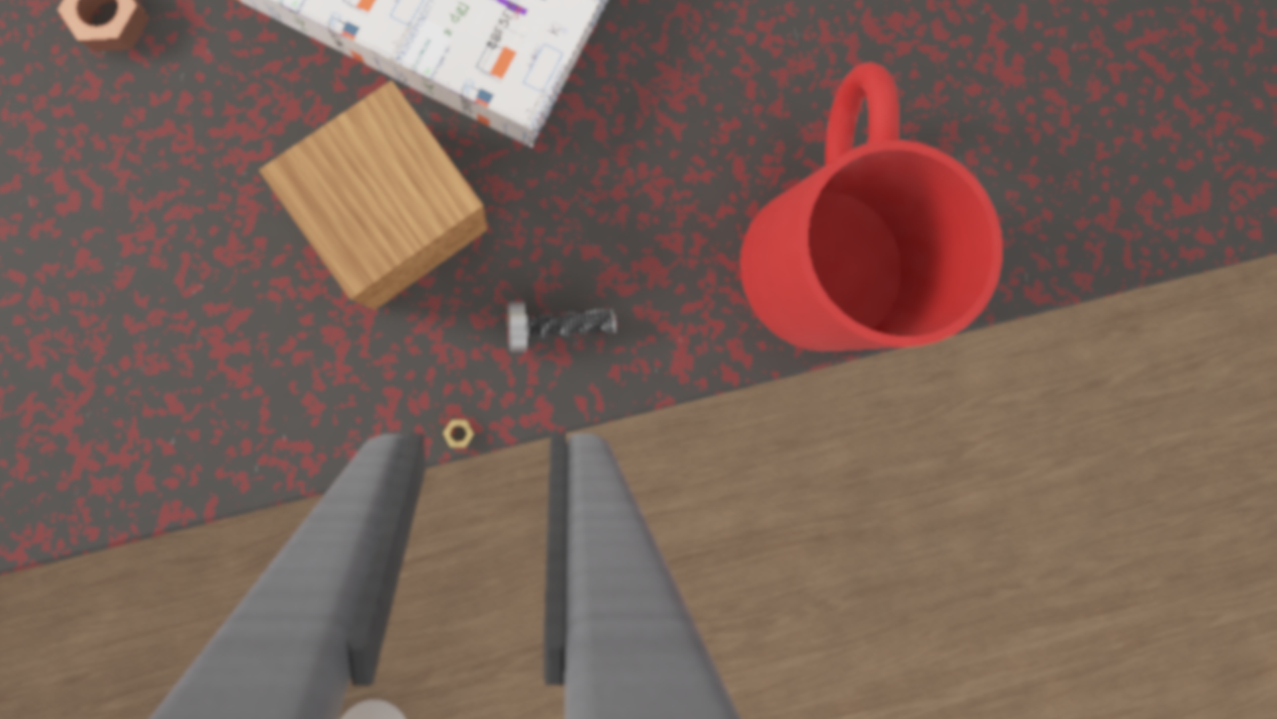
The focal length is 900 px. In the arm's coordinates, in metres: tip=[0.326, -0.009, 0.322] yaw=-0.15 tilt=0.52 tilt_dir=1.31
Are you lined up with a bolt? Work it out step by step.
Bolt: at (555, 323)
Going straight down, the gripper lands at: (505, 393)
Gap right in the image ≈ 0.018 m
Gap up in the image ≈ 0.026 m
Image right, in the arm's axes = (cos(yaw), sin(yaw)) = (cos(-0.15), sin(-0.15)) = (0.989, -0.149)
Image up, in the arm's axes = (-sin(yaw), cos(yaw)) = (0.149, 0.989)
Move = gap right × image right + gap up × image up = 0.018 × (0.989, -0.149) + 0.026 × (0.149, 0.989) = (0.022, 0.023) m
Goal = tip + move = (0.326, -0.009) + (0.022, 0.023) = (0.348, 0.014) m
Distance to move = √(0.022² + 0.023²) = 0.032 m
Lined up (within 0.02 m)? 0.032 ≥ 0.02, so no
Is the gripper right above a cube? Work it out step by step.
Cube: at (377, 197)
Going straight down, the gripper lands at: (505, 393)
Gap right in the image ≈ -0.044 m
Gap up in the image ≈ 0.067 m
Image right, in the arm's axes = (cos(yaw), sin(yaw)) = (cos(-0.15), sin(-0.15)) = (0.989, -0.149)
Image up, in the arm's axes = (-sin(yaw), cos(yaw)) = (0.149, 0.989)
Move = gap right × image right + gap up × image up = -0.044 × (0.989, -0.149) + 0.067 × (0.149, 0.989) = (-0.034, 0.073) m
Goal = tip + move = (0.326, -0.009) + (-0.034, 0.073) = (0.292, 0.064) m
Distance to move = √((-0.034)² + 0.073²) = 0.081 m
Lined up (within 0.02 m)? 0.081 ≥ 0.02, so no
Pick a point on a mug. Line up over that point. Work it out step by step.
Mug: at (874, 238)
Going straight down, the gripper lands at: (505, 393)
Gap right in the image ≈ 0.149 m
Gap up in the image ≈ 0.061 m
Image right, in the arm's axes = (cos(yaw), sin(yaw)) = (cos(-0.15), sin(-0.15)) = (0.989, -0.149)
Image up, in the arm's axes = (-sin(yaw), cos(yaw)) = (0.149, 0.989)
Move = gap right × image right + gap up × image up = 0.149 × (0.989, -0.149) + 0.061 × (0.149, 0.989) = (0.156, 0.038) m
Goal = tip + move = (0.326, -0.009) + (0.156, 0.038) = (0.482, 0.029) m
Distance to move = √(0.156² + 0.038²) = 0.161 m
Already lined up (within 0.02 m)? 0.161 ≥ 0.02, so no
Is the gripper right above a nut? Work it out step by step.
Nut: at (450, 438)
Going straight down, the gripper lands at: (505, 393)
Gap right in the image ≈ -0.022 m
Gap up in the image ≈ -0.016 m
Image right, in the arm's axes = (cos(yaw), sin(yaw)) = (cos(-0.15), sin(-0.15)) = (0.989, -0.149)
Image up, in the arm's axes = (-sin(yaw), cos(yaw)) = (0.149, 0.989)
Move = gap right × image right + gap up × image up = -0.022 × (0.989, -0.149) + (-0.016) × (0.149, 0.989) = (-0.024, -0.013) m
Goal = tip + move = (0.326, -0.009) + (-0.024, -0.013) = (0.302, -0.022) m
Distance to move = √((-0.024)² + (-0.013)²) = 0.027 m
Lined up (within 0.02 m)? 0.027 ≥ 0.02, so no
